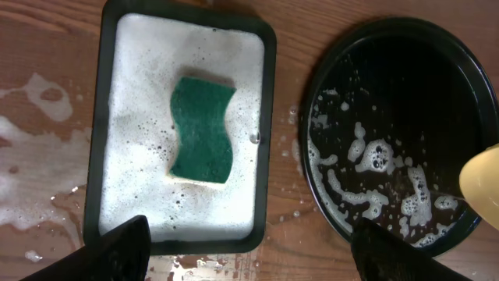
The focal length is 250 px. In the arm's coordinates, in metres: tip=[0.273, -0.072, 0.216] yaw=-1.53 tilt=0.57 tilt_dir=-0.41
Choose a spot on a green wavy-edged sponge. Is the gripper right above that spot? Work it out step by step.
Green wavy-edged sponge: pixel (203, 129)
Going straight down, the gripper lands at: (202, 179)
Error right in the picture ≈ -0.001 m
Error up in the picture ≈ 0.056 m
Picture right, in the arm's axes = (cos(yaw), sin(yaw)) = (cos(-1.53), sin(-1.53)) = (0.041, -0.999)
Picture up, in the arm's axes = (-sin(yaw), cos(yaw)) = (0.999, 0.041)
Move = error right × picture right + error up × picture up = -0.001 × (0.041, -0.999) + 0.056 × (0.999, 0.041) = (0.056, 0.003) m
Goal = tip + move = (0.273, -0.072) + (0.056, 0.003) = (0.329, -0.069) m
Length of the move = √(0.056² + 0.003²) = 0.056 m
Lined up (within 0.02 m)? 0.056 ≥ 0.02, so no
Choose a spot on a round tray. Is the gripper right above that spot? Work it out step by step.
Round tray: pixel (405, 86)
Going straight down, the gripper lands at: (202, 179)
Error right in the picture ≈ 0.306 m
Error up in the picture ≈ 0.137 m
Picture right, in the arm's axes = (cos(yaw), sin(yaw)) = (cos(-1.53), sin(-1.53)) = (0.041, -0.999)
Picture up, in the arm's axes = (-sin(yaw), cos(yaw)) = (0.999, 0.041)
Move = error right × picture right + error up × picture up = 0.306 × (0.041, -0.999) + 0.137 × (0.999, 0.041) = (0.149, -0.300) m
Goal = tip + move = (0.273, -0.072) + (0.149, -0.300) = (0.422, -0.372) m
Length of the move = √(0.149² + (-0.300)²) = 0.335 m
Lined up (within 0.02 m)? 0.335 ≥ 0.02, so no
